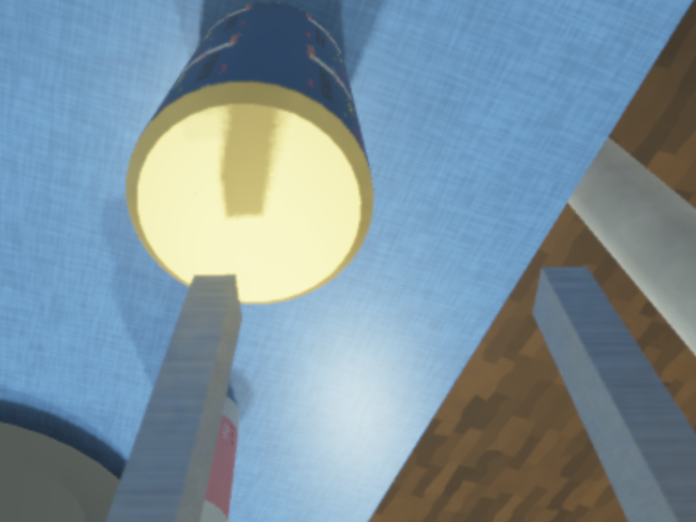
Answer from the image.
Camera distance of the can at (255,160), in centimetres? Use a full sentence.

Measured from the camera, the can at (255,160) is 14.6 cm away.

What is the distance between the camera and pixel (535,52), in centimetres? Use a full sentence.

Relative to the camera, pixel (535,52) sits at a depth of 25.8 cm.

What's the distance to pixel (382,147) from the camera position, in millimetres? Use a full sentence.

The z-distance from the camera to pixel (382,147) is 277 mm.

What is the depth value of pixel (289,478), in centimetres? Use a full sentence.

The distance from the camera to pixel (289,478) is 40.0 cm.

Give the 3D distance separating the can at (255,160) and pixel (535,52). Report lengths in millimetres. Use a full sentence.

The Euclidean distance from the can at (255,160) to pixel (535,52) measures 165 mm.

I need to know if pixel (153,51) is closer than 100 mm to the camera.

Nope.

